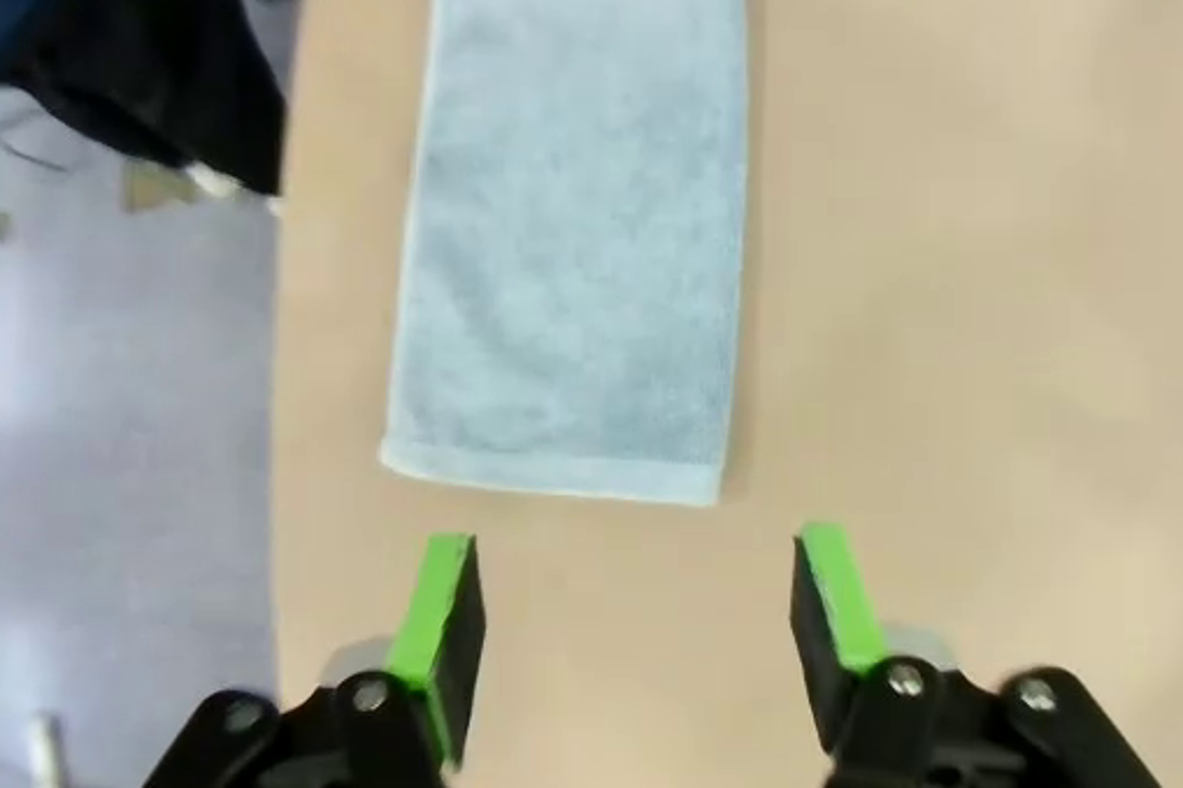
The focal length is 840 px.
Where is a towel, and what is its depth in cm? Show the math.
Location: (565, 333)
Opposite edges: (419, 141), (745, 174)
Size in the image = √((745 − 419)² + (174 − 141)²) = 328 px
Real size ≈ 17.4 cm
Depth = focal length × real size / size in the image = 840 × 17.4 / 328 = 44.6 cm
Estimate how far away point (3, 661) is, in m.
1.422
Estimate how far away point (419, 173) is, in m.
0.436
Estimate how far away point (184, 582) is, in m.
1.378
